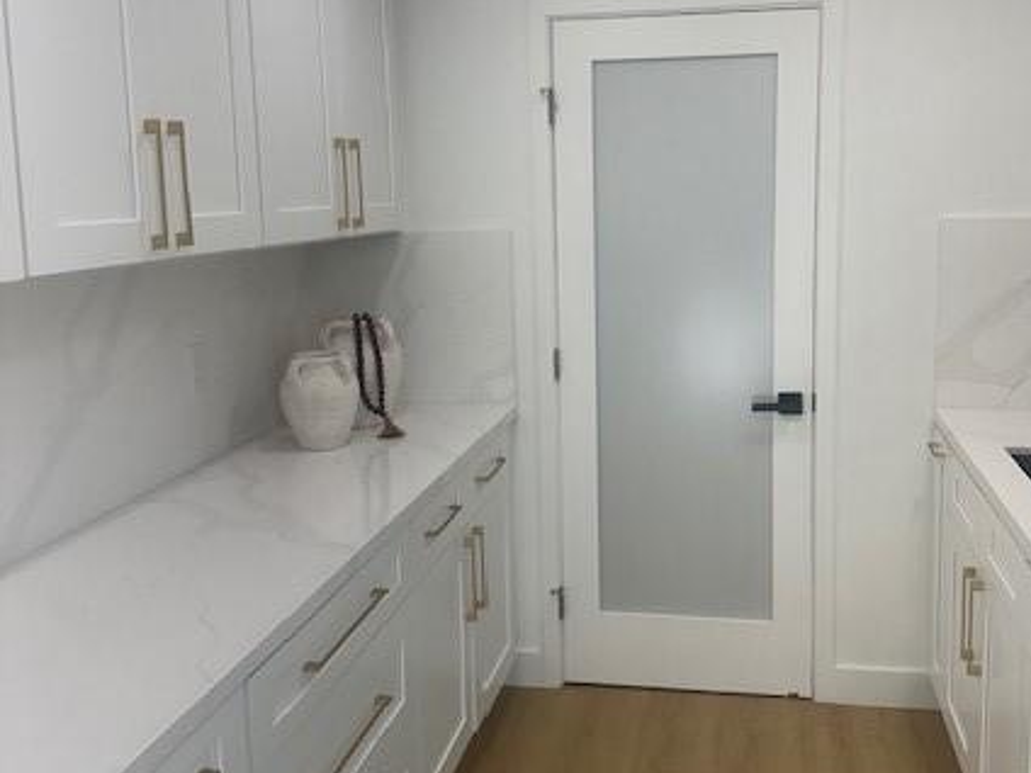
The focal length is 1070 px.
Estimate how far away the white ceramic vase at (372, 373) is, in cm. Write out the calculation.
Edges: (350, 316), (395, 422)
True size ≈ 32.4 cm
Size in the image = √((395 − 350)² + (422 − 316)²) = 115 px
Depth = focal length × true size / size in the image = 1070 × 32.4 / 115 = 301.5 cm
